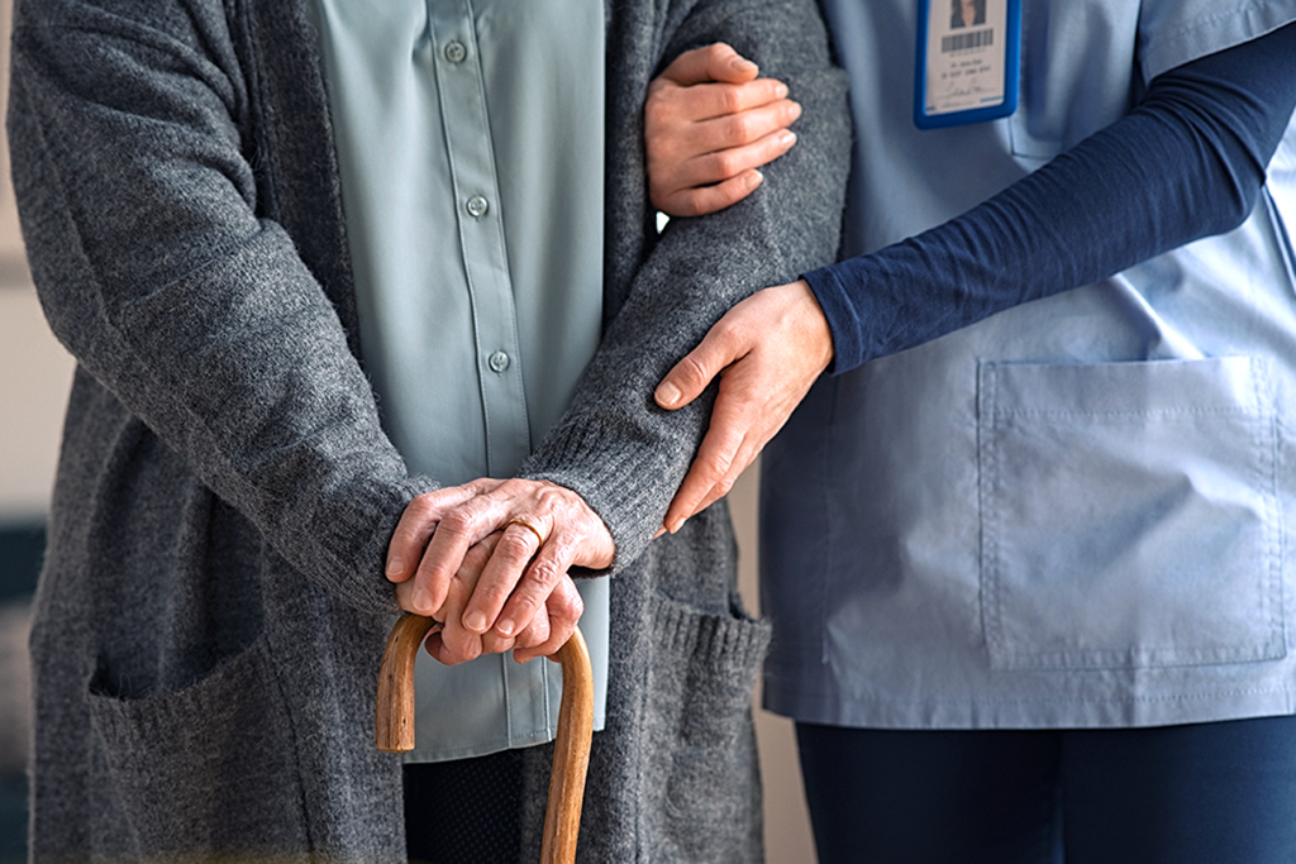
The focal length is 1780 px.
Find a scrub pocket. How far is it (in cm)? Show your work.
Pixel: (1130, 514)
Opposite edges: (1104, 366), (1153, 666)
Apparent size = √((1153 - 1104)² + (666 - 366)²) = 304 px
True size ≈ 18.0 cm
Depth = focal length × true size / apparent size = 1780 × 18.0 / 304 = 105.4 cm
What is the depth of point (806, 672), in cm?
114.6
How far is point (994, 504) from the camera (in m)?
1.080
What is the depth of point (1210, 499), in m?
1.037
